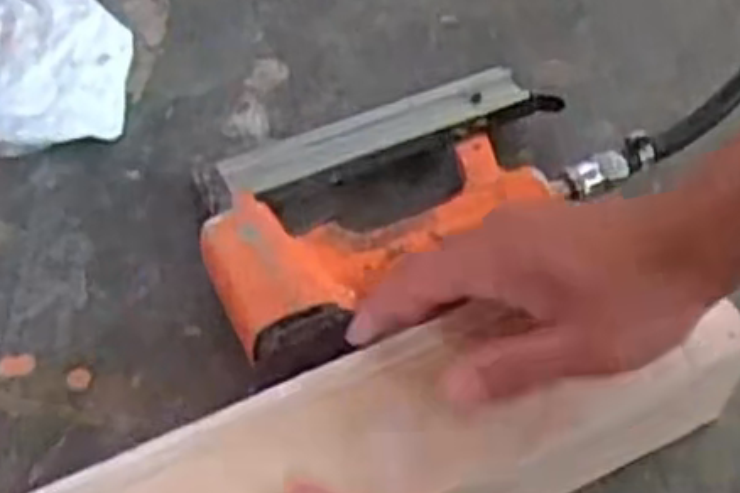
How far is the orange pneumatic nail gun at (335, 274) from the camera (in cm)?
65.8
